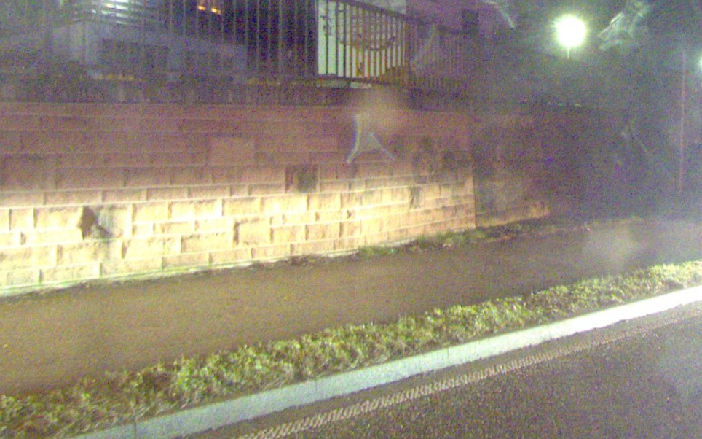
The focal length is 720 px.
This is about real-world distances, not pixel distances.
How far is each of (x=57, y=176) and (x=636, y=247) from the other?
6.27 meters

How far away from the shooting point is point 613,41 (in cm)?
6094

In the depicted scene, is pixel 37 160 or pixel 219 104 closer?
pixel 37 160

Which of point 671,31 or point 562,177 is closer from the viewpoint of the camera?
point 562,177

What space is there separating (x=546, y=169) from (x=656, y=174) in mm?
8165

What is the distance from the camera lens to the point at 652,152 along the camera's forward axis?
19177 mm

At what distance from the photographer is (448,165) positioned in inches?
387

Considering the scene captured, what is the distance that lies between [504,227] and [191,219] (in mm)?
4885

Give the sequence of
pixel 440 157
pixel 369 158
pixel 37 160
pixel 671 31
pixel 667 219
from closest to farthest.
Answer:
pixel 37 160 → pixel 369 158 → pixel 440 157 → pixel 667 219 → pixel 671 31

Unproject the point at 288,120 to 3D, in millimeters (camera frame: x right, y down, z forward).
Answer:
(-639, -990, 7533)

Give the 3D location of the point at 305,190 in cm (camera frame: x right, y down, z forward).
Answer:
(-47, -30, 770)

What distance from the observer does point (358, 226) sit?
8.11 metres

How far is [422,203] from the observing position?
9288mm

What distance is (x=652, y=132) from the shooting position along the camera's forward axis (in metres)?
19.5

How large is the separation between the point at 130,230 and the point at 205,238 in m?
0.71

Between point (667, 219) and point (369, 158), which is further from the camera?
point (667, 219)

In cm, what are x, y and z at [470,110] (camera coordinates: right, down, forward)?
(177, -154, 1049)

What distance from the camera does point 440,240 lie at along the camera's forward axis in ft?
29.6

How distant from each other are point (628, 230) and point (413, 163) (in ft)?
10.5

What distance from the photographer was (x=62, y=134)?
638 cm

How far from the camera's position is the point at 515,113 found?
11.8 metres

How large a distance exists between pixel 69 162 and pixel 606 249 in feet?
19.0

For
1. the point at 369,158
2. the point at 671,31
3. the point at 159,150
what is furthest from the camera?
the point at 671,31
